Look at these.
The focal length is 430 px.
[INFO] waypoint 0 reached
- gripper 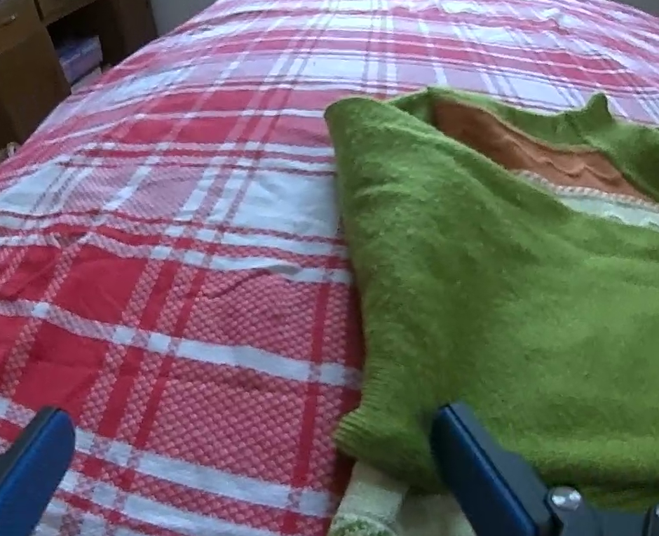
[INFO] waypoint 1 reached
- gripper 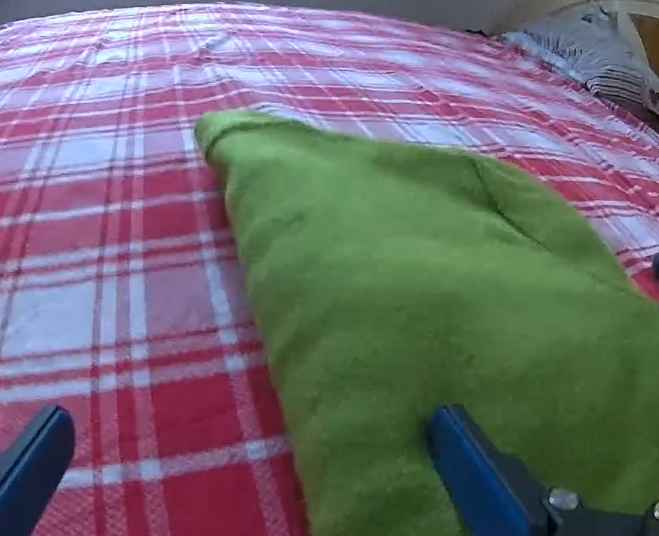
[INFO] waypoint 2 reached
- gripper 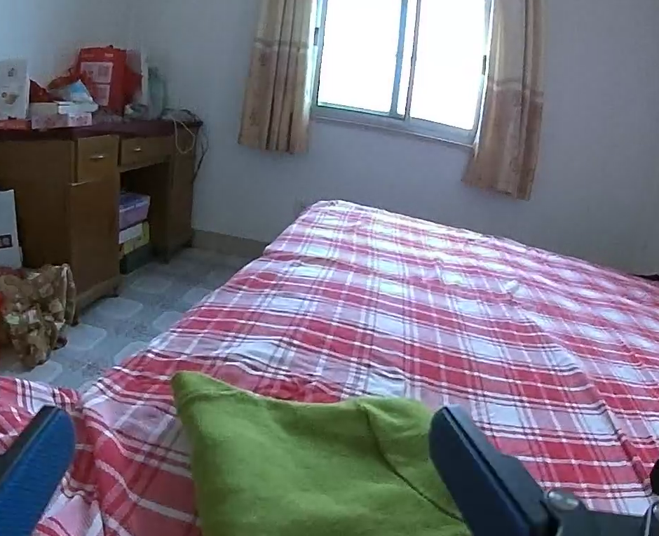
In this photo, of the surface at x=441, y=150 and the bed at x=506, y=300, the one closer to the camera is the bed at x=506, y=300.
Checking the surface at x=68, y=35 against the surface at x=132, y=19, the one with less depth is the surface at x=68, y=35.
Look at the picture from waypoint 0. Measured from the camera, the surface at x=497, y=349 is 12.1 cm away.
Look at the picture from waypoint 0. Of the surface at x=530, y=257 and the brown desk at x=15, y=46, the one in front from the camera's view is the surface at x=530, y=257.
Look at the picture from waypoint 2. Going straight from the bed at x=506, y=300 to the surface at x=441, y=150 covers 154.2 cm.
